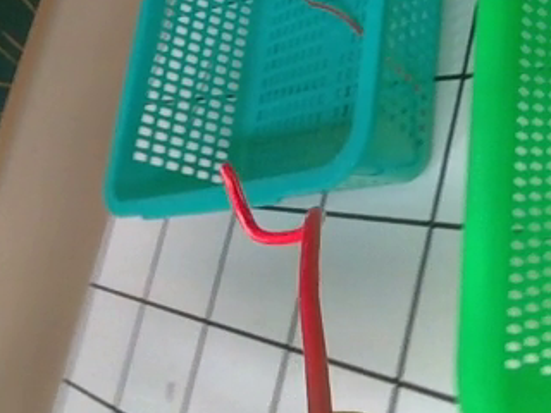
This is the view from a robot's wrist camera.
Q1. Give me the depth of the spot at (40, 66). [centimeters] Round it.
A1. 76 cm

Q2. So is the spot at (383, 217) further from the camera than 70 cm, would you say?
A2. no

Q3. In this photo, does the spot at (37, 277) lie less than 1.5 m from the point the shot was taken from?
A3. yes

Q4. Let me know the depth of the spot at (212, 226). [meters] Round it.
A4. 0.59 m

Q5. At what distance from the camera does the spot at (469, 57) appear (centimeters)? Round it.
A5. 44 cm

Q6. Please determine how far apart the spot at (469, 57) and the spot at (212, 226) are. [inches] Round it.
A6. 10 in

